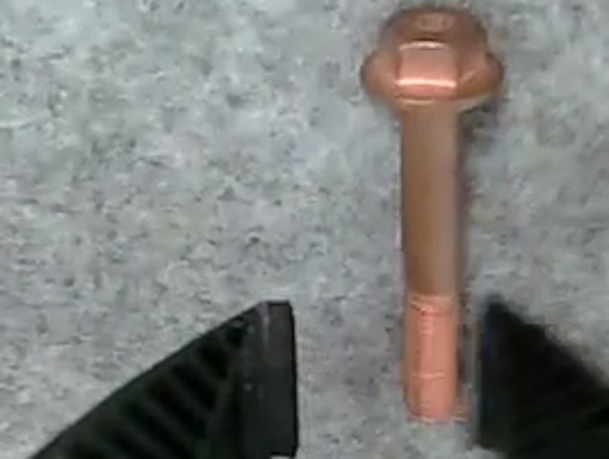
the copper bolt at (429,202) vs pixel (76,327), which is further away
pixel (76,327)
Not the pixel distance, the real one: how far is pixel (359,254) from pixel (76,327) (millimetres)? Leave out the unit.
53
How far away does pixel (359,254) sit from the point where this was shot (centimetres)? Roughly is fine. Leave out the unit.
18
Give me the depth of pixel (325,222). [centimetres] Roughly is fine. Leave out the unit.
18
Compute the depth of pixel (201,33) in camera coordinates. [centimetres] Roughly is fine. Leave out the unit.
16
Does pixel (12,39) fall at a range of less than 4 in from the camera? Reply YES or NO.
NO
